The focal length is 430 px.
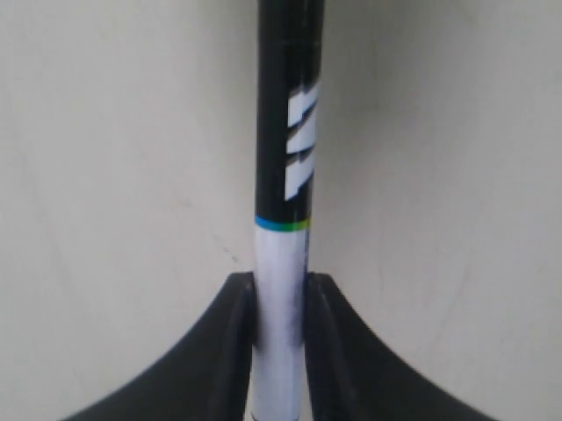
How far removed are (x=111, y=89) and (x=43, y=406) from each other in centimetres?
16.5

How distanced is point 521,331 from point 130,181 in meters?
0.15

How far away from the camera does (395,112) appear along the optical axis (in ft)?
0.44

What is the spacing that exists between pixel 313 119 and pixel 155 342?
13.8 cm

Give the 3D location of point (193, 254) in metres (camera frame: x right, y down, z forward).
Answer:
(-0.033, 0.024, 0.166)

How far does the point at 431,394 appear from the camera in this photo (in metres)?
0.07

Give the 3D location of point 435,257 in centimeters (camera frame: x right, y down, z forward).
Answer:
(5.5, 2.3, 15.3)

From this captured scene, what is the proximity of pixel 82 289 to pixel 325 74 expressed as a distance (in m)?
0.13

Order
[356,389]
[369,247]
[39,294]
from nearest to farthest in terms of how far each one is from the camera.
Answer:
[356,389], [369,247], [39,294]

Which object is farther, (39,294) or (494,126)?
(39,294)

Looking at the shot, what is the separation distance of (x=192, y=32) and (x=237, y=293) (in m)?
0.08

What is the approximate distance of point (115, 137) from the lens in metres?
0.15

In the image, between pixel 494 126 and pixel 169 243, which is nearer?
pixel 494 126

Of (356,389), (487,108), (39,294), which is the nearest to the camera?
(356,389)

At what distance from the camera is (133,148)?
152 millimetres

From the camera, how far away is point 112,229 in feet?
0.55

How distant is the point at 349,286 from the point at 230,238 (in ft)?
0.16

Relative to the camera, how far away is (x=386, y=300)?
0.16 metres

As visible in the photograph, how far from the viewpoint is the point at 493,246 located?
14.9cm

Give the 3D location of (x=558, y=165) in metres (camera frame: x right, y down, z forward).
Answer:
(0.086, -0.008, 0.135)

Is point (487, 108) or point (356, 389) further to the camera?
point (487, 108)

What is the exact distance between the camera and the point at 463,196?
0.14 metres

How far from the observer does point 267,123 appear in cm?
9.1
